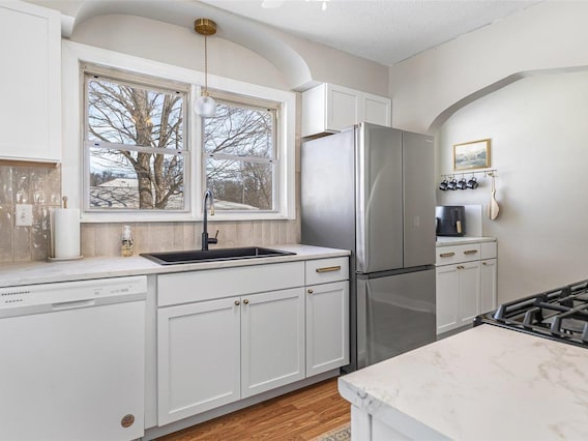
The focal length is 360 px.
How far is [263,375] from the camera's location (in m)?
2.22

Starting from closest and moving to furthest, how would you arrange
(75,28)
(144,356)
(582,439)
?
(582,439), (144,356), (75,28)

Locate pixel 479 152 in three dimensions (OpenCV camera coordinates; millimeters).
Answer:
(2001, -732, 3967)

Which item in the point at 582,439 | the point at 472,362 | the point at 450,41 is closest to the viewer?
the point at 582,439

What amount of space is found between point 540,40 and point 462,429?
2.96m

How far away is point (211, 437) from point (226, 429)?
10cm

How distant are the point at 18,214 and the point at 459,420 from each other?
232 centimetres

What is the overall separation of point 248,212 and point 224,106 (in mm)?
859

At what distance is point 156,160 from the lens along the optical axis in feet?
8.32

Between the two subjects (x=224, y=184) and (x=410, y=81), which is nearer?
(x=224, y=184)

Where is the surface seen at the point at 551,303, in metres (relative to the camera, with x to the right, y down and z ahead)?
(0.72, 0.23, 1.03)

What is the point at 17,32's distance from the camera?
1.74 meters

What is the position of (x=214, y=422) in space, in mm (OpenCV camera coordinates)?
(-458, 1167, 2073)

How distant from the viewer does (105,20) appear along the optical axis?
2.27 meters

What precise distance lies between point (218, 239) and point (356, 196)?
3.52 ft

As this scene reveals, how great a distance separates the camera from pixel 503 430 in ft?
1.65

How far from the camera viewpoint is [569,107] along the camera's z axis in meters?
3.36

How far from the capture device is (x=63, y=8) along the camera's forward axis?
190 cm

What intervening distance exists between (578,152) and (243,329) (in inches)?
130

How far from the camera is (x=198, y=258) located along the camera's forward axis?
2.51 metres

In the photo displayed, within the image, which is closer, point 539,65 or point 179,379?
point 179,379

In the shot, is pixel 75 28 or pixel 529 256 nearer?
pixel 75 28

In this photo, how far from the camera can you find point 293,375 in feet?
7.71
